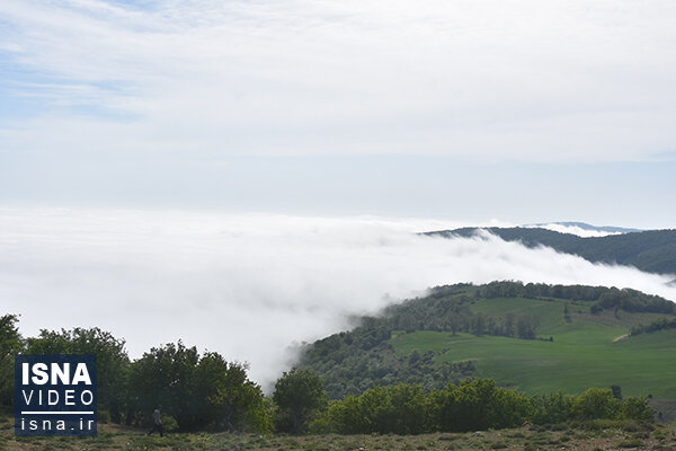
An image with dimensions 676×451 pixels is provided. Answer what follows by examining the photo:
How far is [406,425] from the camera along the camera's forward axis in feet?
225

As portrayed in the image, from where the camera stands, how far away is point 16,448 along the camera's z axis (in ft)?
127

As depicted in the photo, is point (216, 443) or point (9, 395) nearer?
point (216, 443)

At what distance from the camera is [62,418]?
183 ft

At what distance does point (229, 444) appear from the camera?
4641cm

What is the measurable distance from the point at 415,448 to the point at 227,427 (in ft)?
87.5

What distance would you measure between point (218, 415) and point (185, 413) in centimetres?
359

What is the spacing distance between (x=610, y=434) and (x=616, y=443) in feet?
15.1

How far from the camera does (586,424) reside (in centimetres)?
4919

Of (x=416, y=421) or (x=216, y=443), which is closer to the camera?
(x=216, y=443)

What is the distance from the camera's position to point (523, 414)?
3007 inches

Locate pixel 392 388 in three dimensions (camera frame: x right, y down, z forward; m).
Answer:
(7.57, 22.54, 79.50)

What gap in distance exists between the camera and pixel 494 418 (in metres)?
70.1

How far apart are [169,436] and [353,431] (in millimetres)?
23897

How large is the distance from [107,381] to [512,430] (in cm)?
4607

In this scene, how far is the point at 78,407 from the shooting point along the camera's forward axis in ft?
202

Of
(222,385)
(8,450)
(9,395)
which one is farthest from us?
(9,395)

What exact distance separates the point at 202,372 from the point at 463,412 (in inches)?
1249

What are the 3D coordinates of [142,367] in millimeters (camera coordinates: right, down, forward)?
(-22448, 16237, 65938)

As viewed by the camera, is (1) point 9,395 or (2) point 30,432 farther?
(1) point 9,395

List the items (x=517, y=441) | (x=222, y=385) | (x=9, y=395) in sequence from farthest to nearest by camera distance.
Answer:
(x=9, y=395) > (x=222, y=385) > (x=517, y=441)

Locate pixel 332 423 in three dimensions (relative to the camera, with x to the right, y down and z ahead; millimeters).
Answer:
(-620, 24191, 70250)

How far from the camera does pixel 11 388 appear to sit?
66125mm
